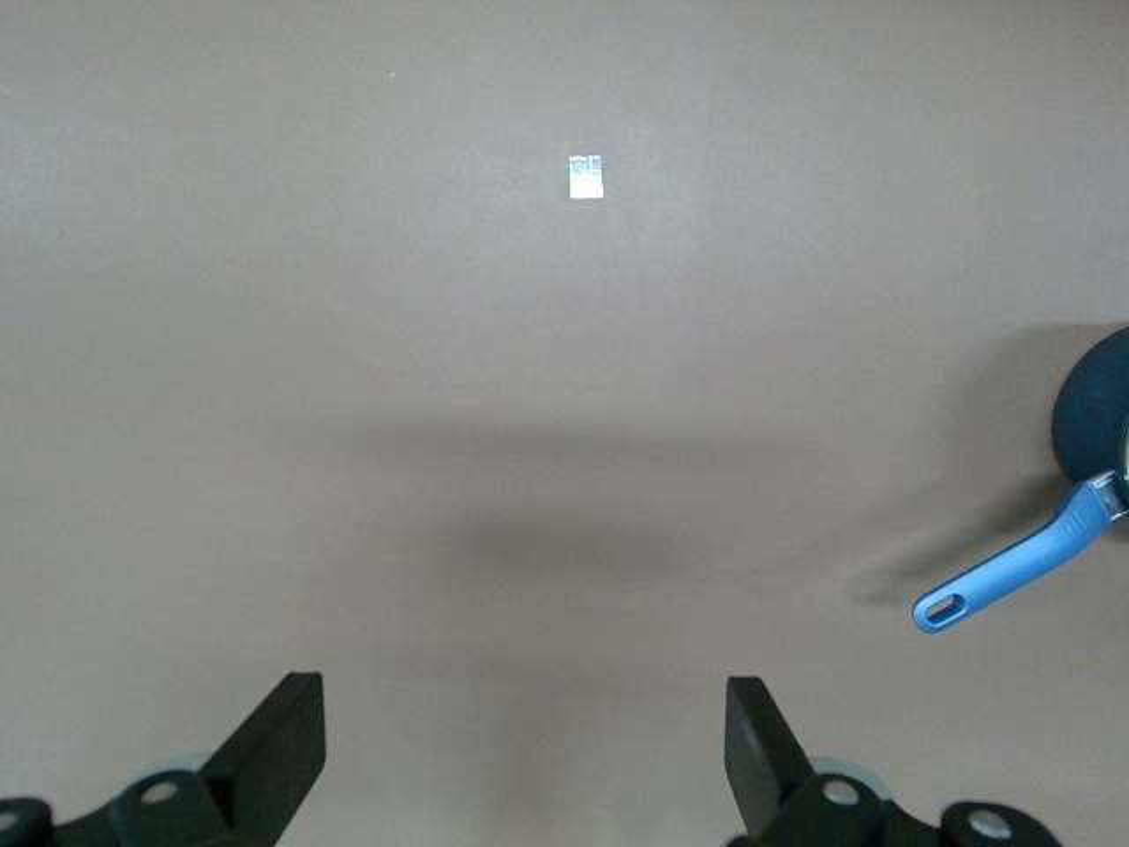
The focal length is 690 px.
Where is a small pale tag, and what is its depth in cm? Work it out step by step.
Position in the image: (584, 175)
Edges: (586, 156), (586, 200)
Apparent span = 200 − 156 = 44 px
True span ≈ 3.3 cm
Distance from the camera = focal length × true span / apparent span = 690 × 3.3 / 44 = 51.8 cm
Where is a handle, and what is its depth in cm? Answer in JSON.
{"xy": [1015, 574], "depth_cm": 46.8}
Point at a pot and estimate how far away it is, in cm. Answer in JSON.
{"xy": [1098, 413], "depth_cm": 49.9}
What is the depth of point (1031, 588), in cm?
58.3
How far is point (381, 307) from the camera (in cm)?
54.6
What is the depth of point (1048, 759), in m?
0.614
